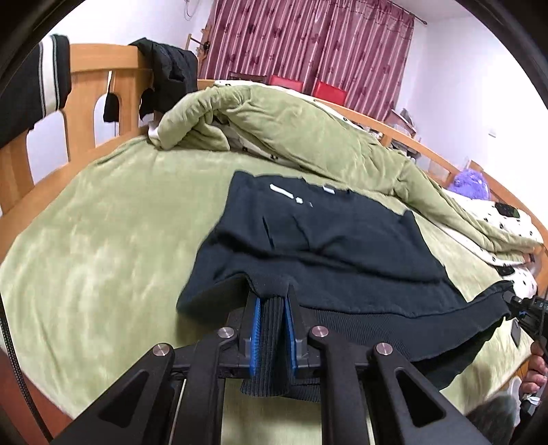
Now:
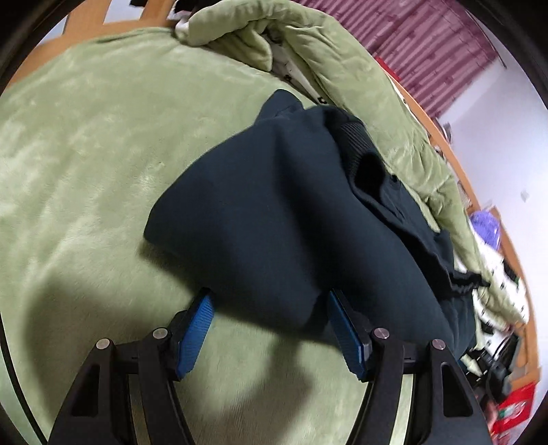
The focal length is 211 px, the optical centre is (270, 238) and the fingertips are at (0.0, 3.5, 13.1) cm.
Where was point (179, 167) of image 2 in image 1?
[195, 247]
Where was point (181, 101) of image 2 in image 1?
[180, 203]
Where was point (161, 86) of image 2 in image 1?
[162, 194]
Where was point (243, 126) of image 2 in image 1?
[221, 209]
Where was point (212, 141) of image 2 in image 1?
[208, 225]
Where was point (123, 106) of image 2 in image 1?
[149, 216]
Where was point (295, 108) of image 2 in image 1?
[249, 182]
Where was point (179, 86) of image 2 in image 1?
[174, 191]
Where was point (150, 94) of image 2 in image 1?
[160, 204]
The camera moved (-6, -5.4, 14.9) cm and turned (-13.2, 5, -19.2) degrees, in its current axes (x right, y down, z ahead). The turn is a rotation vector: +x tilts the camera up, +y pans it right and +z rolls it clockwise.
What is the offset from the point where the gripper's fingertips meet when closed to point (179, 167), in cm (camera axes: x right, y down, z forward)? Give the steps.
In image 1: (195, 247)
Lens distortion: too large to triangulate
Depth by eye ≈ 14.2 cm
Right of the camera ≈ -6.9 cm
Down from the camera ≈ -5.3 cm
Offset = (right, down, depth) − fingertips = (-6.9, -5.3, 14.2) − (0.0, 3.5, 13.1) = (-6.9, -8.8, 1.1) cm
Between the fingers? no
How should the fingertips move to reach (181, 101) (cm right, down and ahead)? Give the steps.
In image 1: (180, 203)
Lens distortion: too large to triangulate
Depth by eye ≈ 18.6 cm
Right of the camera ≈ -10.1 cm
Down from the camera ≈ -15.5 cm
Offset = (right, down, depth) − fingertips = (-10.1, -15.5, 18.6) − (0.0, 3.5, 13.1) = (-10.1, -19.0, 5.5) cm
Between the fingers? no
